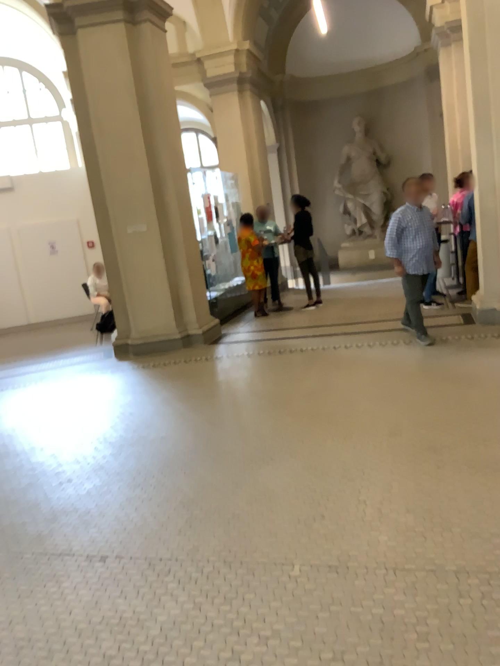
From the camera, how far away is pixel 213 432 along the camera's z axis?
4148 millimetres

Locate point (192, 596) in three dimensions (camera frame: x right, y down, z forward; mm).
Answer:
(-240, 1090, 2309)

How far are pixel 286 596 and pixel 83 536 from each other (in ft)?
4.04

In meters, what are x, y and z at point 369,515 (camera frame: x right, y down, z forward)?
(0.58, 0.89, 2.72)

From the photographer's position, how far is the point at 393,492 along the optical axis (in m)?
2.91

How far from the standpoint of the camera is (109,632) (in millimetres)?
2168

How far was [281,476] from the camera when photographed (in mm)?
3277

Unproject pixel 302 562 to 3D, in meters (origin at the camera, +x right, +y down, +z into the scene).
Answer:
(0.22, 1.00, 2.43)

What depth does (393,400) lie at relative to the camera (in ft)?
14.0

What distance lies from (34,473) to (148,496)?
105cm

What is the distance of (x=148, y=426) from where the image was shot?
4.43 metres

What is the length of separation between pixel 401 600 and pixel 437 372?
115 inches

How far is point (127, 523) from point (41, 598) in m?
0.62

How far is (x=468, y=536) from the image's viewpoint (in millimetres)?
2449

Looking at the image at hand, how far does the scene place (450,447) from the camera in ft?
10.9

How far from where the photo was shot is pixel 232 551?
8.46ft
